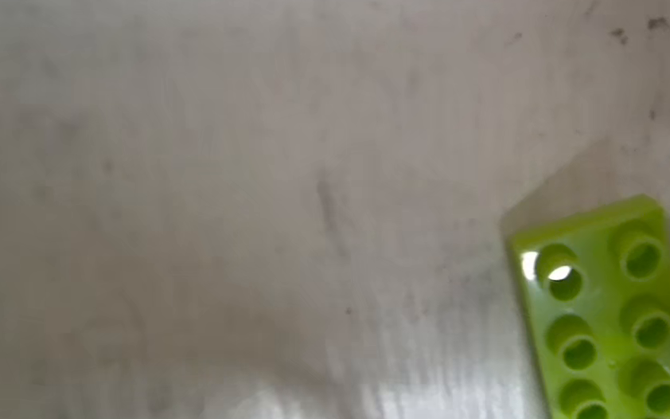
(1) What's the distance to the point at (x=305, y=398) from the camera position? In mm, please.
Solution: 98 millimeters
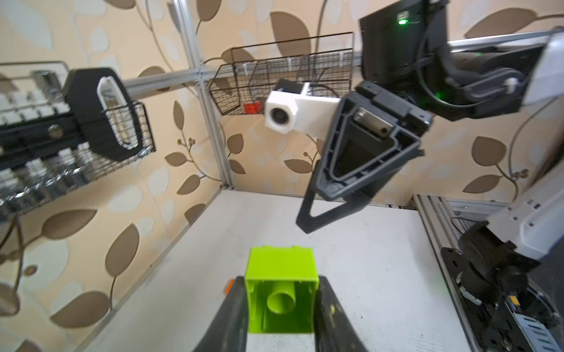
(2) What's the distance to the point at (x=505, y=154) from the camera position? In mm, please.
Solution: 533 millimeters
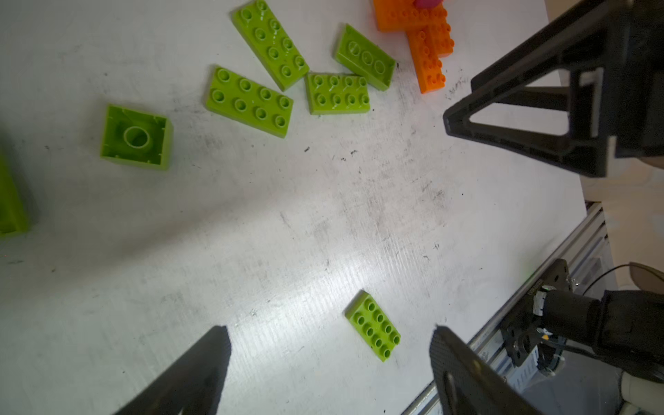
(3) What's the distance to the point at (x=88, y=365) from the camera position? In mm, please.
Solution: 150 millimeters
